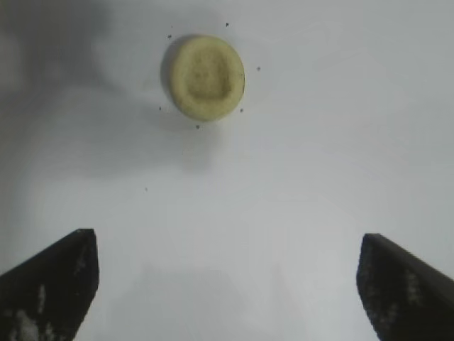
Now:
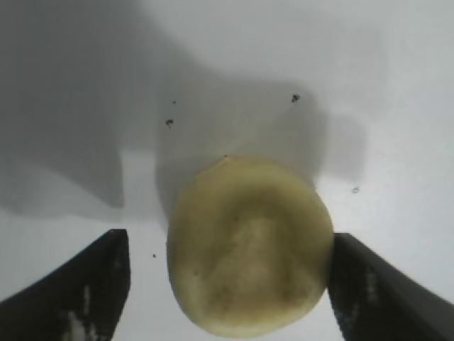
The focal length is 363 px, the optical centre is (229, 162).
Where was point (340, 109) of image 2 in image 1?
[244, 32]
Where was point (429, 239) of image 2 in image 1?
[298, 103]
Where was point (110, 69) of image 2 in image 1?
[137, 13]
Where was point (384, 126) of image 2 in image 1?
[266, 41]
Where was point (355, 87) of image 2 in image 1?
[250, 22]
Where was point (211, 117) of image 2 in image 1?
[184, 36]
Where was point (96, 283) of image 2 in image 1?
on the gripper
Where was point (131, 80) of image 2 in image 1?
[147, 19]
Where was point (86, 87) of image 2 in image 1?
[126, 22]
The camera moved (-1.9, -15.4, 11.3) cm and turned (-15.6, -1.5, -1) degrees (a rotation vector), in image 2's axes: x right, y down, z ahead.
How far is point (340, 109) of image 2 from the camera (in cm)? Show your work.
In image 1: (244, 32)
Lens distortion: small
Corrected for the turn = (244, 32) rotated by (15.6, 1.5, 1) degrees = (260, -95)
Disparity in y = -95 - 109 = -204 px
Pixels from centre = -95 - 162 = -257 px
Depth = (focal length · move down - pixels from centre · move ahead) / disparity = (363 · (-15.4) - (-257) · 11.3) / (-204) = (-5590.2 - (-2904.1)) / (-204) = -2686.1 / (-204) = 13.2 cm
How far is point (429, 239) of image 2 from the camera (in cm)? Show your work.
In image 1: (298, 103)
Lens distortion: small
Corrected for the turn = (298, 103) rotated by (15.6, 1.5, 1) degrees = (316, -5)
Disparity in y = -5 - 239 = -244 px
Pixels from centre = -5 - 162 = -167 px
Depth = (focal length · move down - pixels from centre · move ahead) / disparity = (363 · (-15.4) - (-167) · 11.3) / (-244) = (-5590.2 - (-1887.1)) / (-244) = -3703.1 / (-244) = 15.2 cm
